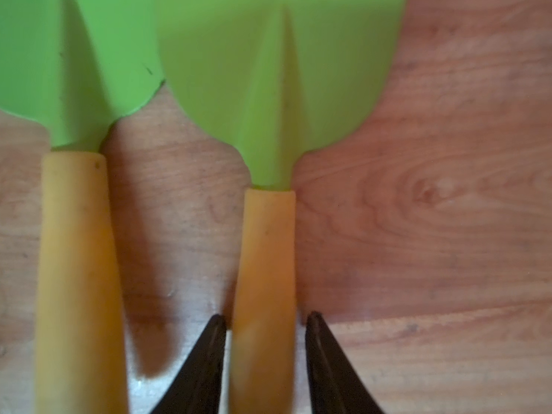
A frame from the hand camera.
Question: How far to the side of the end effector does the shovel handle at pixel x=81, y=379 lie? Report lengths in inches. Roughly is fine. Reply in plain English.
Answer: The horizontal offset in the image from the tool tip to the shovel handle at pixel x=81, y=379 is 2 in left.

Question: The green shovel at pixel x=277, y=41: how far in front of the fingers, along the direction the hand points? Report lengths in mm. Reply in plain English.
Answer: Only counting the approach direction, the green shovel at pixel x=277, y=41 is forward of the fingertip plane by 29 mm.

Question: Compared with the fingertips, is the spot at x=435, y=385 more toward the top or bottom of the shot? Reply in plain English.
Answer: The spot at x=435, y=385 is nearer the bottom of the shot than the fingertips.

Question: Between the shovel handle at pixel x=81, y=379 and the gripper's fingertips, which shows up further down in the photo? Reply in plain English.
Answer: The shovel handle at pixel x=81, y=379 is further down in the photo.

